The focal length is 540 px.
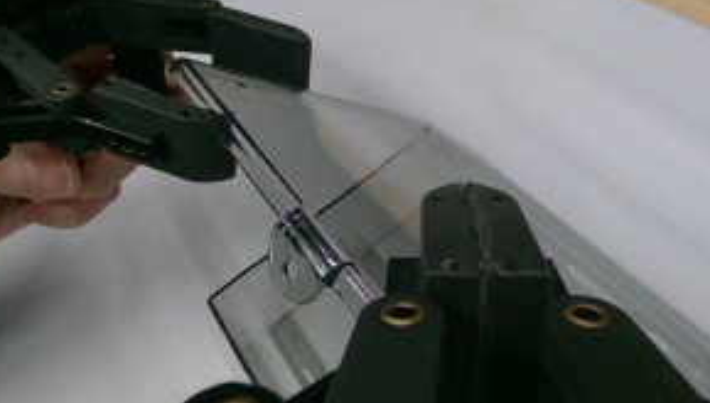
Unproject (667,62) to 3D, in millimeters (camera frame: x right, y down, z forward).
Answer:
(179, -80, 286)

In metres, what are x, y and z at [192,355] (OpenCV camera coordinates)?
(-0.081, 0.077, 0.281)

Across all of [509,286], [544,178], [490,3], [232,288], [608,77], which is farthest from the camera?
[490,3]

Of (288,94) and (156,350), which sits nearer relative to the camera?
(288,94)

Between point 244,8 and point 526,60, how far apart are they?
0.835 feet

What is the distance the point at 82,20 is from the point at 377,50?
208 millimetres

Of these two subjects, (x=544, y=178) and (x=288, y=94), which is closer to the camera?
(x=288, y=94)

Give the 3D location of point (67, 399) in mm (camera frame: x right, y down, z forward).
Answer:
(-146, 101, 292)

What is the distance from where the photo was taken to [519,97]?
307 millimetres

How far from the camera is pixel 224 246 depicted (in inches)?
12.41

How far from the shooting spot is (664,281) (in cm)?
22.2

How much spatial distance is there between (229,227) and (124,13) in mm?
146

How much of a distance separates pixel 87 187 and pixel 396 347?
0.675ft

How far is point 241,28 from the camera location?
0.204 meters

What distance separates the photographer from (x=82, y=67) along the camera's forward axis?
0.749ft

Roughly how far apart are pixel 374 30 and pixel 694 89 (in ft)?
0.705

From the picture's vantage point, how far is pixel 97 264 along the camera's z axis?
1.122 feet

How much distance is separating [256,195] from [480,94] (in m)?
0.149

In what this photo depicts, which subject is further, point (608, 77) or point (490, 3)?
point (490, 3)

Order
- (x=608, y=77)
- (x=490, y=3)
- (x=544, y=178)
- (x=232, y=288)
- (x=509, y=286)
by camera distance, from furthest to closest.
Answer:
(x=490, y=3) > (x=608, y=77) > (x=544, y=178) > (x=232, y=288) > (x=509, y=286)

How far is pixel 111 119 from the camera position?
0.530 feet

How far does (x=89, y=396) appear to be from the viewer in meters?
0.288

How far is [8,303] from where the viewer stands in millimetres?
347
